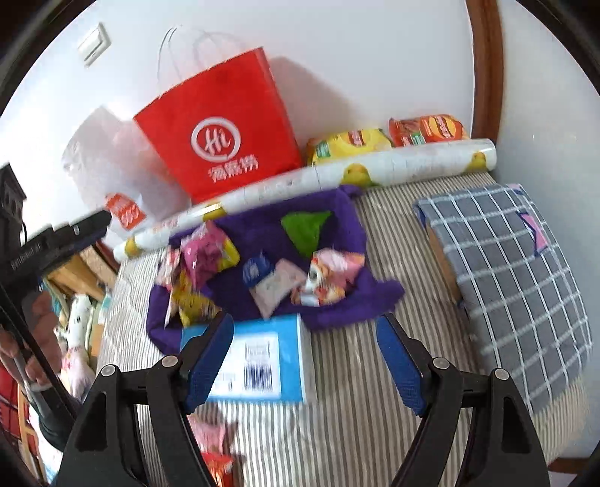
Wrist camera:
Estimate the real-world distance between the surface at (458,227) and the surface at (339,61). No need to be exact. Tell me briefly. 37 centimeters
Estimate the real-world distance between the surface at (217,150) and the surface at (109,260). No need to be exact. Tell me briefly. 72 centimeters
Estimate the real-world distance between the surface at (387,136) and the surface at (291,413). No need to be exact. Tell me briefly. 52 centimeters
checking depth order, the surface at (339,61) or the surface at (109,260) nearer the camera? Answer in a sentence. The surface at (339,61) is nearer the lens.
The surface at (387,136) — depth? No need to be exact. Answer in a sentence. I'd estimate 43 centimeters.
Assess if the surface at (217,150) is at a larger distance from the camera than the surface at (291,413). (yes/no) yes
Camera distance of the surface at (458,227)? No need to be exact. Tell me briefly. Depth: 25 centimeters.
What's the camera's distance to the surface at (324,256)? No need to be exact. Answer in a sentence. I'd estimate 27 centimeters.
